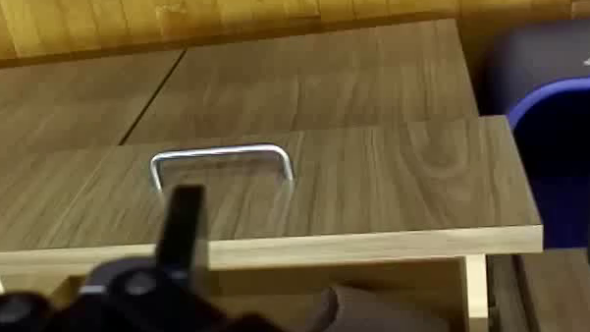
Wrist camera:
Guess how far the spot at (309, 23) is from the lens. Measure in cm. 121.1 cm.
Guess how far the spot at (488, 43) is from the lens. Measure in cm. 120.3 cm.
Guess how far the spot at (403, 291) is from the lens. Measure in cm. 61.8 cm.
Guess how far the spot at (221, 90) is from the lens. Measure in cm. 97.6 cm.
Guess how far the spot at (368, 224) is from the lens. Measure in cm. 46.0 cm.
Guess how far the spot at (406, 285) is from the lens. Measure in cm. 61.6 cm.
